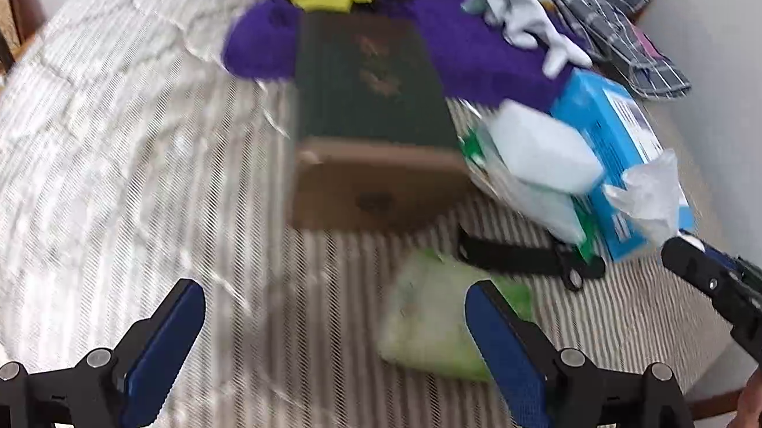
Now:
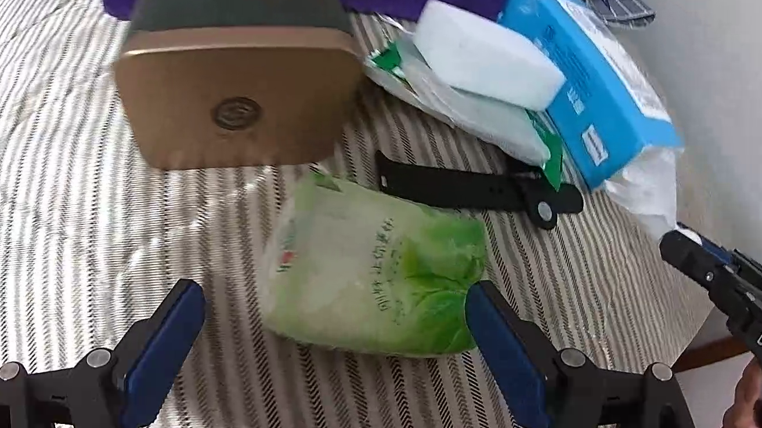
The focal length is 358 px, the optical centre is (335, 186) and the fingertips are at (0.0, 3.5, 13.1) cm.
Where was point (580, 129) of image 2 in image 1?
[611, 212]
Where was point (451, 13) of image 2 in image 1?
[521, 115]
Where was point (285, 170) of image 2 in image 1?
[395, 240]
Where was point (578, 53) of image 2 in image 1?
[616, 146]
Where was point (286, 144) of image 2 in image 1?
[399, 221]
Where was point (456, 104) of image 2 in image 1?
[520, 194]
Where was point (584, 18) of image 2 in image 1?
[626, 111]
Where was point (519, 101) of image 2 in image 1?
[566, 189]
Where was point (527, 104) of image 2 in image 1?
[572, 191]
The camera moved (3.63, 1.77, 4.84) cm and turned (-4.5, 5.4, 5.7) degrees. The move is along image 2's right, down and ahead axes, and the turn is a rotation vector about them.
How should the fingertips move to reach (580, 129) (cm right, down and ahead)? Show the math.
In image 1: (611, 212)
Lens distortion: too large to triangulate
Depth by eye ≈ 18.7 cm
Right of the camera ≈ 15.6 cm
Down from the camera ≈ -3.7 cm
Offset = (right, down, depth) − fingertips = (15.6, -3.7, 18.7) − (0.0, 3.5, 13.1) = (15.6, -7.2, 5.6) cm
Between the fingers? no
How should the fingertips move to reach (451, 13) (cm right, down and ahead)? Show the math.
In image 1: (521, 115)
Lens distortion: too large to triangulate
Depth by eye ≈ 16.8 cm
Right of the camera ≈ 6.2 cm
Down from the camera ≈ -9.3 cm
Offset = (right, down, depth) − fingertips = (6.2, -9.3, 16.8) − (0.0, 3.5, 13.1) = (6.2, -12.8, 3.7) cm
Between the fingers? no
